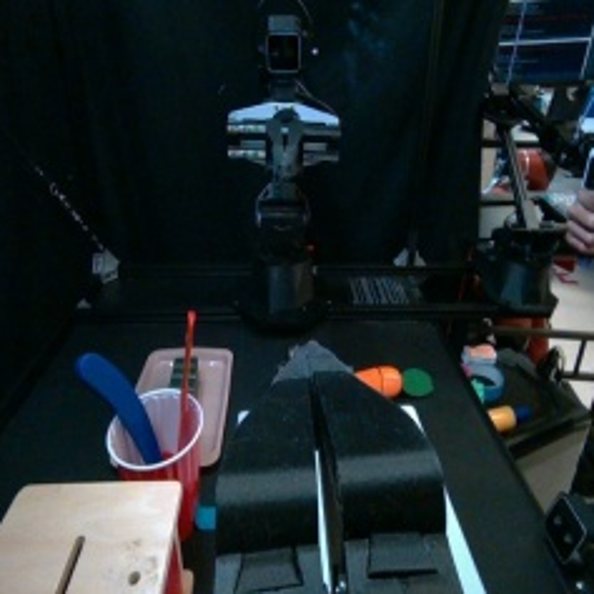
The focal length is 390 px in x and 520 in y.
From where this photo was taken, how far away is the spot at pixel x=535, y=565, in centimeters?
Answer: It's 40.1 cm away.
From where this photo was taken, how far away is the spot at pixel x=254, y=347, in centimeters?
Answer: It's 68.2 cm away.
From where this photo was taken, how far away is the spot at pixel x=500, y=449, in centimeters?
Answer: It's 51.6 cm away.
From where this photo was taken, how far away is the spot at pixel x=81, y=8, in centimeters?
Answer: It's 74.1 cm away.
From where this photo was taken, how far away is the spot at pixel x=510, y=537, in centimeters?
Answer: It's 42.3 cm away.
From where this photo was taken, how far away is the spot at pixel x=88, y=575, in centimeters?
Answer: It's 27.7 cm away.
